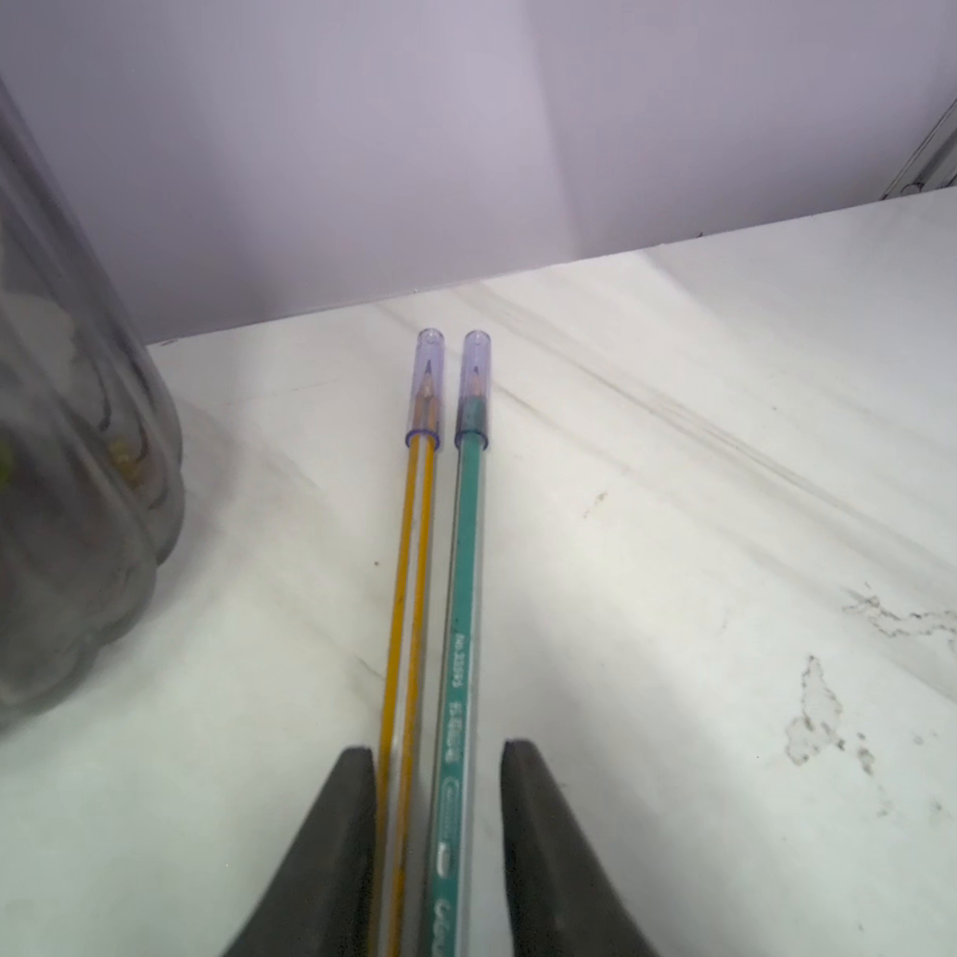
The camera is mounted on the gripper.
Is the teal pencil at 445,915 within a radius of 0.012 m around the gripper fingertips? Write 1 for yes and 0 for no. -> 0
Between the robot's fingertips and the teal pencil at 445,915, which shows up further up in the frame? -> the robot's fingertips
